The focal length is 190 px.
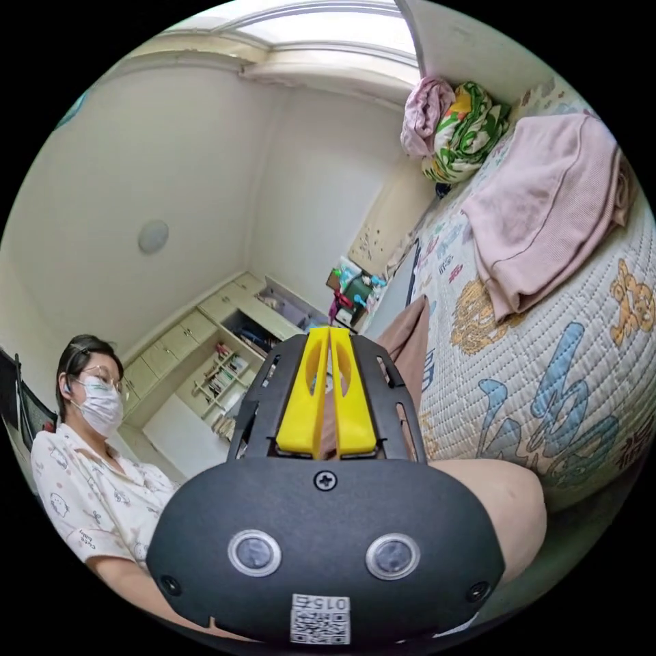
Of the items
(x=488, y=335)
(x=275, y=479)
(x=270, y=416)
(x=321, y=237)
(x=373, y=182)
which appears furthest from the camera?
(x=321, y=237)

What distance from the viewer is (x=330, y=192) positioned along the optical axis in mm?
2552

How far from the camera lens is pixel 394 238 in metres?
2.506

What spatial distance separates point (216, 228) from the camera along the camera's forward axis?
288.3cm

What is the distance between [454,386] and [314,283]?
3631mm

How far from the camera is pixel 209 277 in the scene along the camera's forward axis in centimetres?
350.3

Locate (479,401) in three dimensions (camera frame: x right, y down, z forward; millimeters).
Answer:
(184, 78, 180)

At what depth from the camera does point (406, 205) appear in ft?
7.128

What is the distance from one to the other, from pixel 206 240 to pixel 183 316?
1.578 meters

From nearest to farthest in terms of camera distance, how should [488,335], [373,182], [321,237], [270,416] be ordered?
[270,416], [488,335], [373,182], [321,237]

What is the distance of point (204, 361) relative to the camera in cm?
357.0

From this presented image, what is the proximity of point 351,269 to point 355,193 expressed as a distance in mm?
1190

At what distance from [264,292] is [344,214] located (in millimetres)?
2449

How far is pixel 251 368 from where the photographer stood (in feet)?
12.220

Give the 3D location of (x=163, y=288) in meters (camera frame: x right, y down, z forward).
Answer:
(-2.792, -0.805, 2.623)

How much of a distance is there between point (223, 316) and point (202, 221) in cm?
181.4

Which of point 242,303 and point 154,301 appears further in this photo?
point 242,303

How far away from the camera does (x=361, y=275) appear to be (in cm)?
296.2

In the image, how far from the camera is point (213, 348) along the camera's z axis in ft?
11.915

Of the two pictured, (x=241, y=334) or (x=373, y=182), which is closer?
(x=373, y=182)

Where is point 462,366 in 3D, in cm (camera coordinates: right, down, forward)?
(19.8, 4.5, 23.6)

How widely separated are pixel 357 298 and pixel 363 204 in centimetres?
143.9

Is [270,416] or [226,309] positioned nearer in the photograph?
[270,416]
